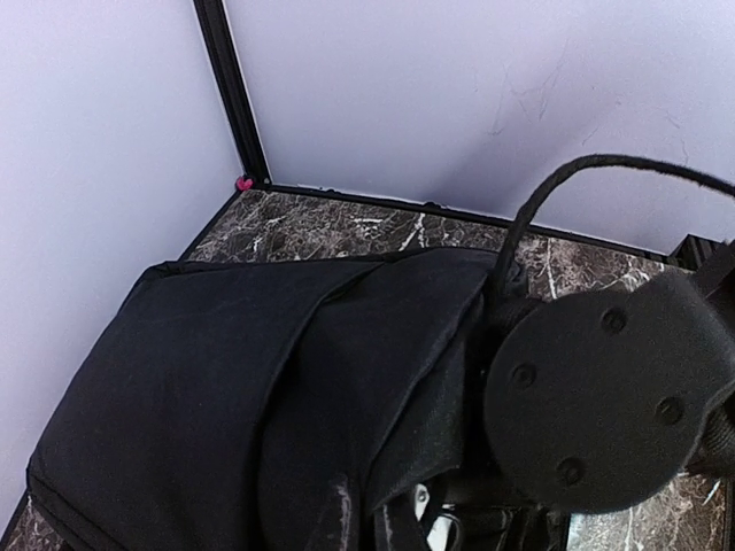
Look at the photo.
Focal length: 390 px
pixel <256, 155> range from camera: 64.8 cm
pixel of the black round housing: <604, 395>
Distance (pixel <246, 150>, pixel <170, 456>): 54.3 cm
